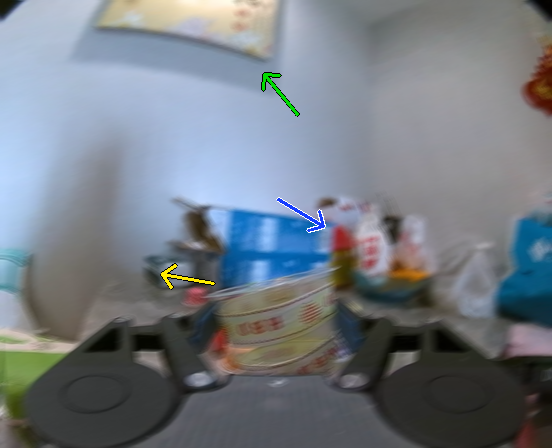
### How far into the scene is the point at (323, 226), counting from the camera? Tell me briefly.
Relative to the camera, the point at (323, 226) sits at a depth of 707 millimetres.

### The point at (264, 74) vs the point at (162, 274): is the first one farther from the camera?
yep

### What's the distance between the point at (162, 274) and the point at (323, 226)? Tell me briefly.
As the crow flies, the point at (162, 274) to the point at (323, 226) is 448 millimetres.

